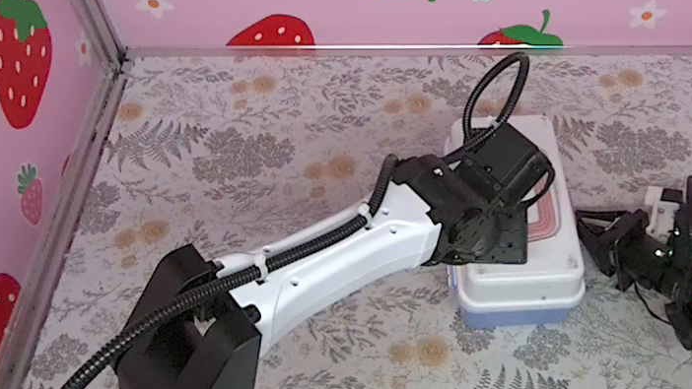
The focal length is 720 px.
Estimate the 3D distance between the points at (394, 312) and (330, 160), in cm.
26.9
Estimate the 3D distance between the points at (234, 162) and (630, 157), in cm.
60.7
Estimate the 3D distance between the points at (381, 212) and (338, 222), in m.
0.037
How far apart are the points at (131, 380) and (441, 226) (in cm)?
25.3
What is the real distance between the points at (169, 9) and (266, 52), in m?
0.176
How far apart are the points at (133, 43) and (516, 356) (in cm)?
84.5
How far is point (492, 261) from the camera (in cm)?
76.4
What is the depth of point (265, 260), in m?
0.492
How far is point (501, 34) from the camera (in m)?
1.249
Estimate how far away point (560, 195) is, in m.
0.911
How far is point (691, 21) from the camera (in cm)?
124.6
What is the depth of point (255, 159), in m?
1.100
